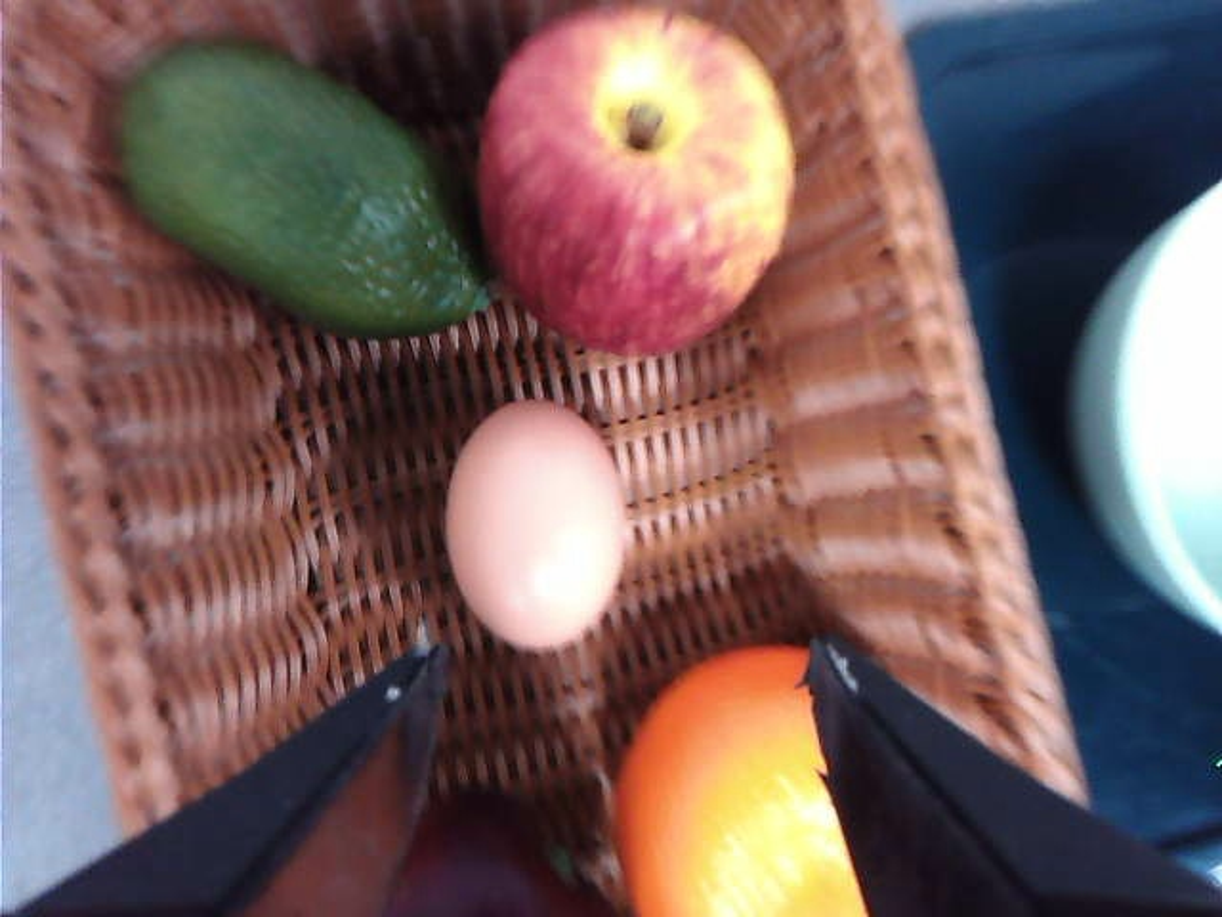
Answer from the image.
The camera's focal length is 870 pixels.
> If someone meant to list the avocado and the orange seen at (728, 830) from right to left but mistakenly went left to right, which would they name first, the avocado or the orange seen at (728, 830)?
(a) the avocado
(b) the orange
a
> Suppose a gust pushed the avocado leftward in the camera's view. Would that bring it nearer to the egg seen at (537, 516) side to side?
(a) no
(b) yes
a
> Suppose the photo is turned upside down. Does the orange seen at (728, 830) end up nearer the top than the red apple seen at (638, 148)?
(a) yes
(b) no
a
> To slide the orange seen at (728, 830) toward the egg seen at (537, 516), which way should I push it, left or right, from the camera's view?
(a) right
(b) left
b
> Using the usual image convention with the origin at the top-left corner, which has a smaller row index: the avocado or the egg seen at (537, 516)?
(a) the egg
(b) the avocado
b
